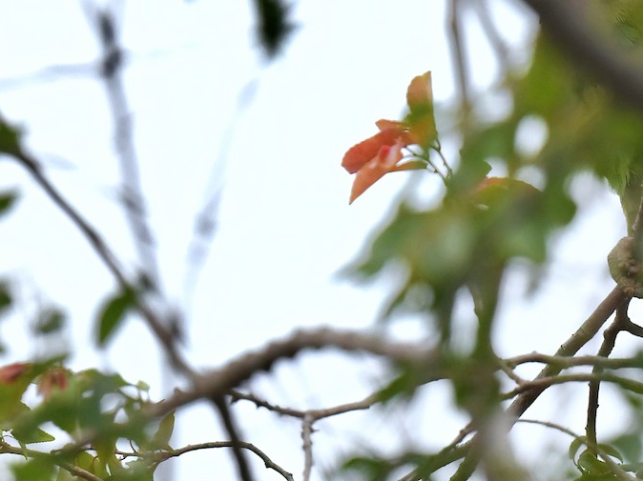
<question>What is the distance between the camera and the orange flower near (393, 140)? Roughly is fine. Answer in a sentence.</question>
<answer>In camera coordinates, the orange flower near (393, 140) has a depth of 65 centimeters.</answer>
